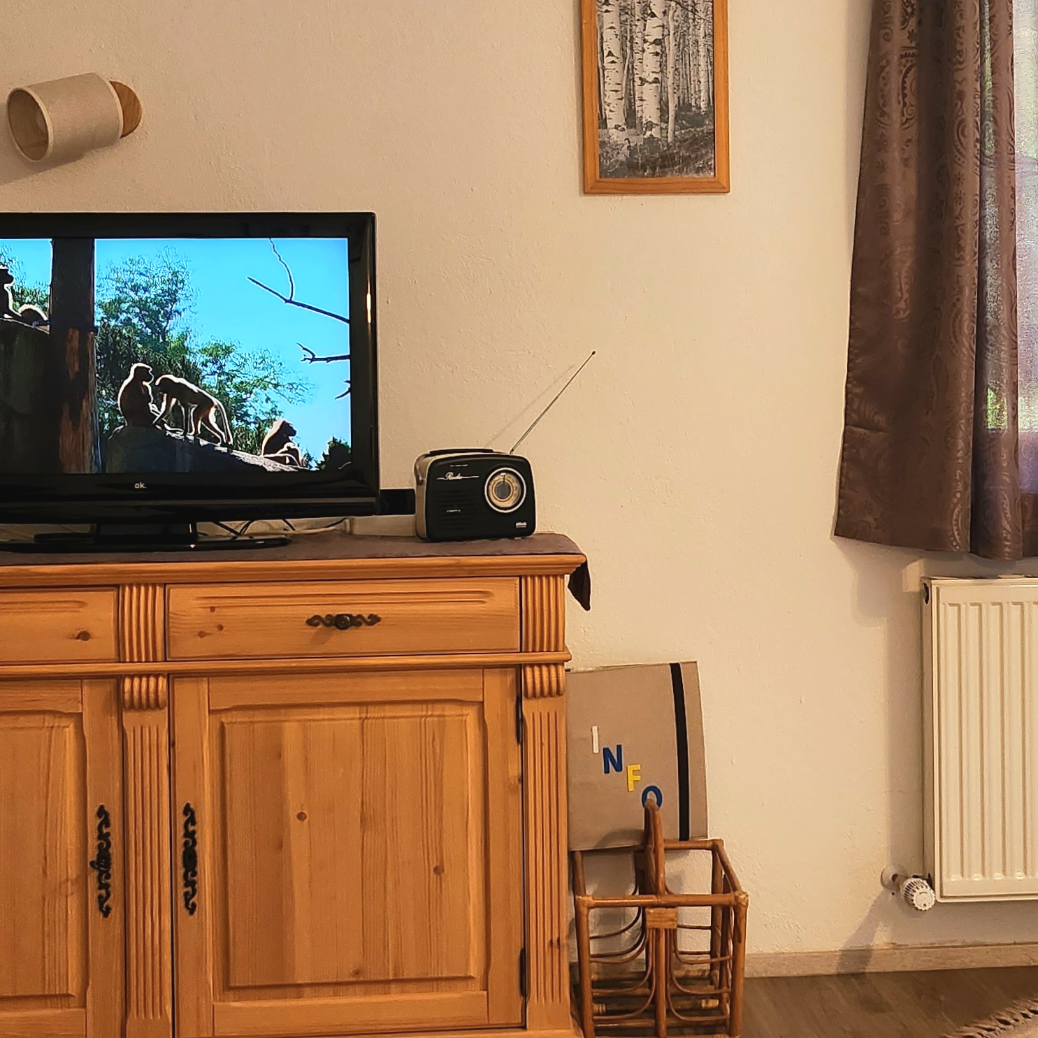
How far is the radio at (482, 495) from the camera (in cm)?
348.6
